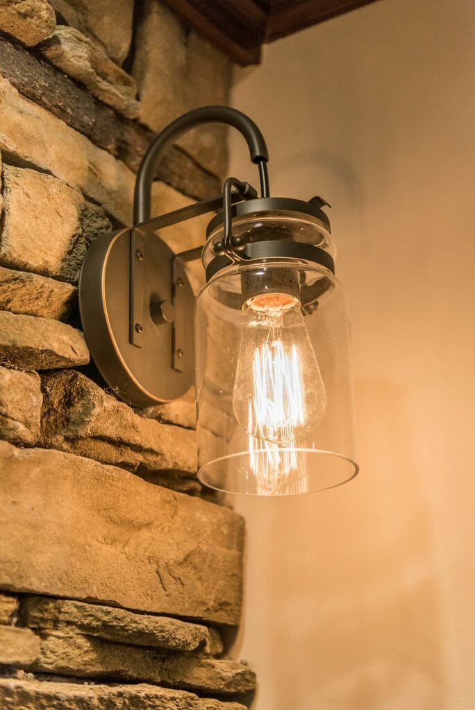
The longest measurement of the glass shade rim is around twelve centimetres.
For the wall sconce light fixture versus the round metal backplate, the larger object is the wall sconce light fixture.
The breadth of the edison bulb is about six centimetres.
